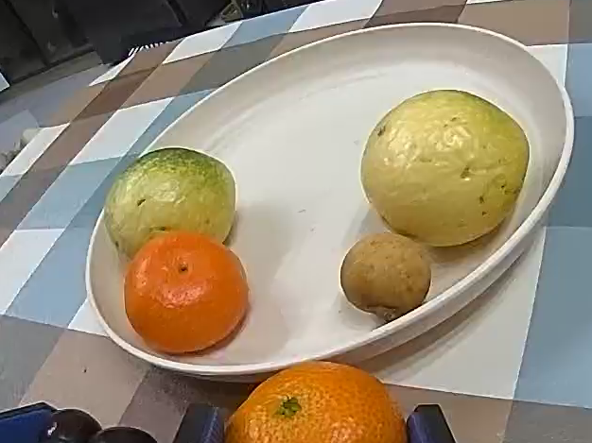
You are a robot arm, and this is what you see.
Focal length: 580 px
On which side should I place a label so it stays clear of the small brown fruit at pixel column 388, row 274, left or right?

left

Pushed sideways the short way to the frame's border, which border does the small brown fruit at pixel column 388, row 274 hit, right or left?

right

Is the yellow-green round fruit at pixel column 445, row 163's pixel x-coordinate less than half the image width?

no

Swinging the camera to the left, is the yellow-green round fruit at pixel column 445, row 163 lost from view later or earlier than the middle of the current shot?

earlier

